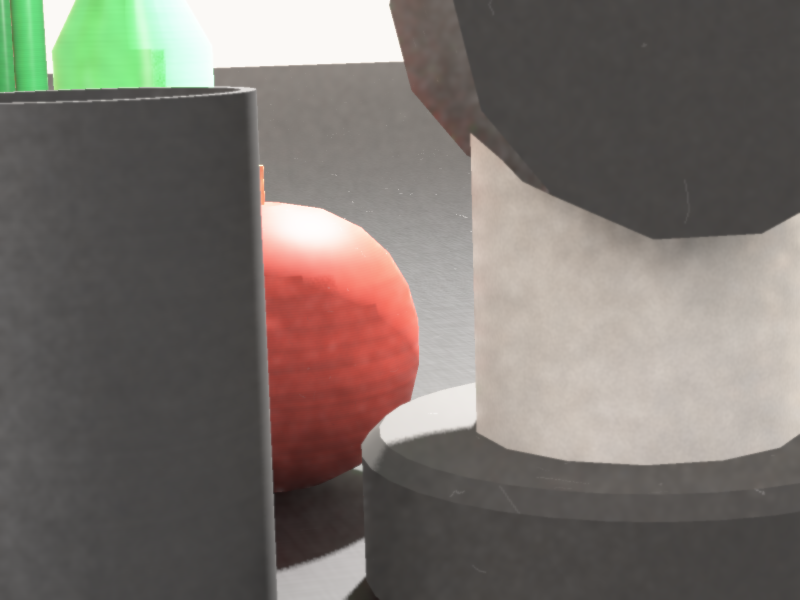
Using depth, how far is the mug at 133,347 from the spot at 73,403? I need it in mm.
15 mm or so.
Is the mug at 133,347 less than 200 mm away from where the picture was taken?
No
Need the farther of the spot at 225,77 and the spot at 73,403 from the camera.
I think the spot at 225,77.
